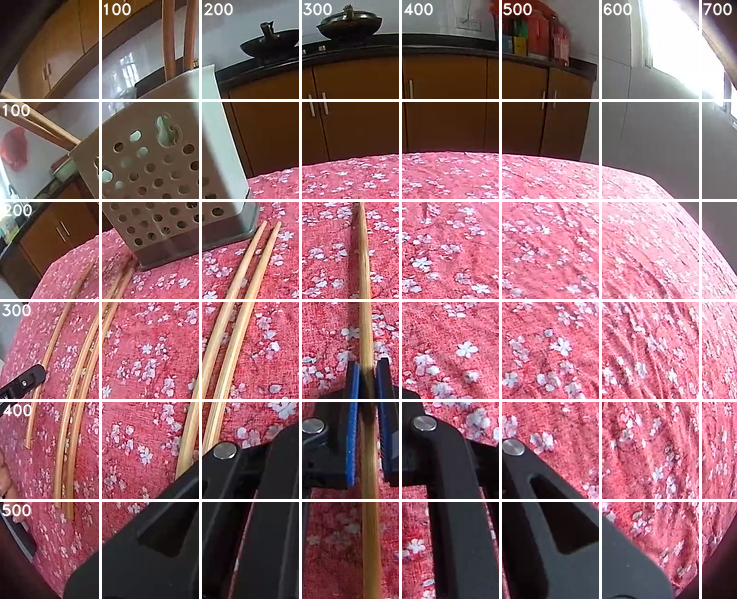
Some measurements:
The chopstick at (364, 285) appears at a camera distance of 6.4 inches.
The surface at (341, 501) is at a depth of 3.7 inches.
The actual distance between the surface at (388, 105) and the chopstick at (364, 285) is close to 48.4 inches.
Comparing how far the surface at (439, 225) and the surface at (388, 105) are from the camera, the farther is the surface at (388, 105).
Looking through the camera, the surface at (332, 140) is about 45.3 inches away.
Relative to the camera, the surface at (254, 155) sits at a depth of 44.4 inches.
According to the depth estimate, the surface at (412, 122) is 44.1 inches from the camera.
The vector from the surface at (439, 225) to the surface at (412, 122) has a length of 47.4 inches.
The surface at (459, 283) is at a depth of 6.4 inches.
